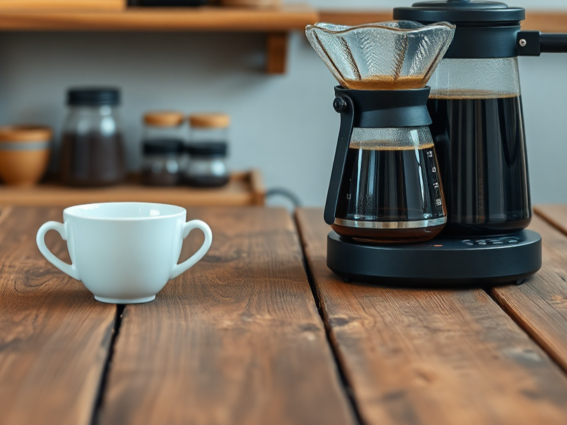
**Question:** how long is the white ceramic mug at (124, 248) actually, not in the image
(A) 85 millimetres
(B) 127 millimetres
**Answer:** B

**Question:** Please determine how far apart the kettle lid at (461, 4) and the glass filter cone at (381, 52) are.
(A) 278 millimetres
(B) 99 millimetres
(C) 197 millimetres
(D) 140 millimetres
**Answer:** B

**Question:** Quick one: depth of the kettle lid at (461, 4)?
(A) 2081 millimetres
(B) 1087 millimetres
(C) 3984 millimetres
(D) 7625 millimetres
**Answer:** B

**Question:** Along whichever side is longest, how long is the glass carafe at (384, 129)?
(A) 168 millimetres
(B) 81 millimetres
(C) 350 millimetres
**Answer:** A

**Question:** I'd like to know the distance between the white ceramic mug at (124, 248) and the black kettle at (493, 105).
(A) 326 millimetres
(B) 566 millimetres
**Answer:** A

